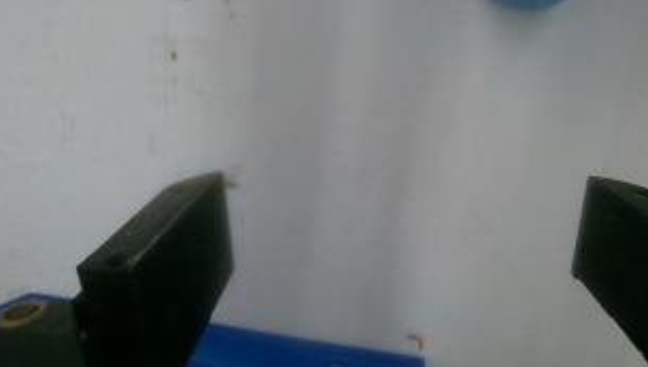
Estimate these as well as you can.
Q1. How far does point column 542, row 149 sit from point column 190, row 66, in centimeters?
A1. Close to 19.1 centimeters.

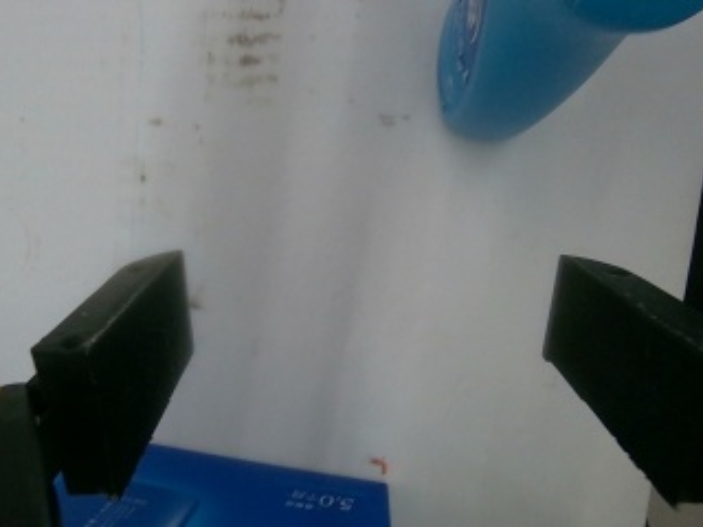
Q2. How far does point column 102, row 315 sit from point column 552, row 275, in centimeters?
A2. Close to 23.2 centimeters.

